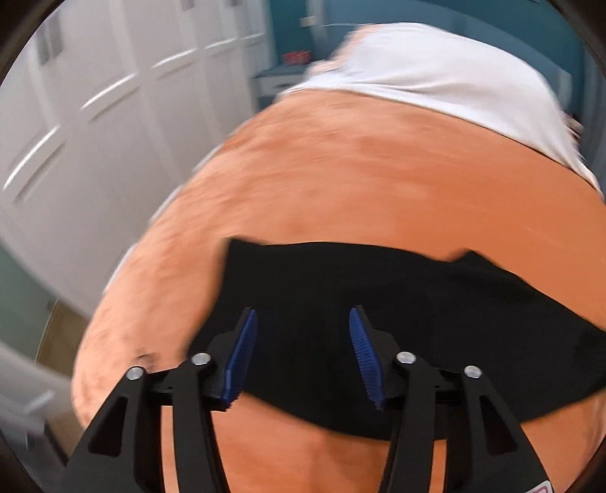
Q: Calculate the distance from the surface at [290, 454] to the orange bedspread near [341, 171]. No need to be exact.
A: 0.47 m
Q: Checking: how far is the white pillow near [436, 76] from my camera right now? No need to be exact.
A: 0.62 m
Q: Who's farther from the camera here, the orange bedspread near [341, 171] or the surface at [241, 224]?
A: the orange bedspread near [341, 171]
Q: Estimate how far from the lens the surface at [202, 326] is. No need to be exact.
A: 0.27 m
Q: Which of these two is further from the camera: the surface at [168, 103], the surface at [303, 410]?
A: the surface at [168, 103]
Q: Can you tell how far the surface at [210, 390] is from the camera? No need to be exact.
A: 0.06 m
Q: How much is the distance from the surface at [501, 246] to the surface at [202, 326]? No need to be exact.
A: 0.50 m
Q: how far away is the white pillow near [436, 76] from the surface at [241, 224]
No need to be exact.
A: 0.96 m
